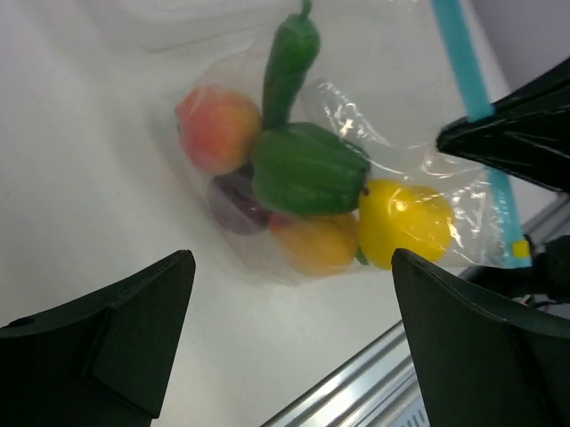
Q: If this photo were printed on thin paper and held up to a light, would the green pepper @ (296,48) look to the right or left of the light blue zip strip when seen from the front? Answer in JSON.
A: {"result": "left"}
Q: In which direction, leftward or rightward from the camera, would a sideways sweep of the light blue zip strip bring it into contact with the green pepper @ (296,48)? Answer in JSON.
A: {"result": "leftward"}
